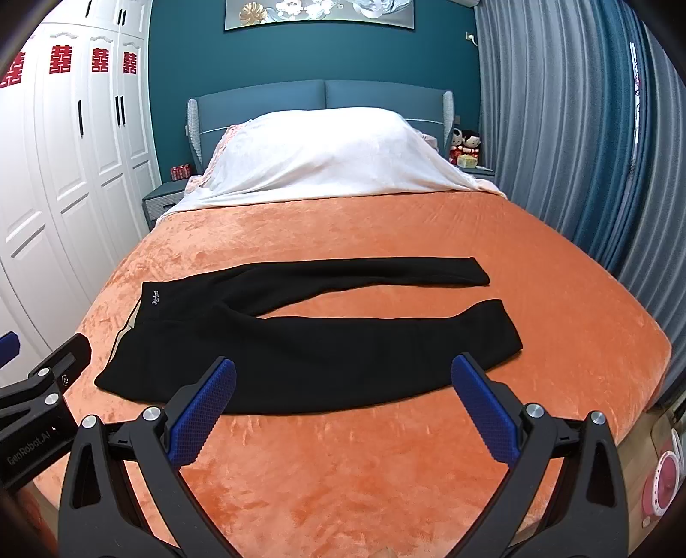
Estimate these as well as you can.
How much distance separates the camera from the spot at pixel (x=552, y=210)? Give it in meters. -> 1.458 m
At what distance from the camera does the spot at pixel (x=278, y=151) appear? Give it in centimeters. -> 119.1 cm
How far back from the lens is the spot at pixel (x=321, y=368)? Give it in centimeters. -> 44.3 cm
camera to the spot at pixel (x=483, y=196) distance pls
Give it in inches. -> 51.0 in
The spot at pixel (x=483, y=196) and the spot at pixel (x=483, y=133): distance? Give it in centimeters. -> 139.8 cm
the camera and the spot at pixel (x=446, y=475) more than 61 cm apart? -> No
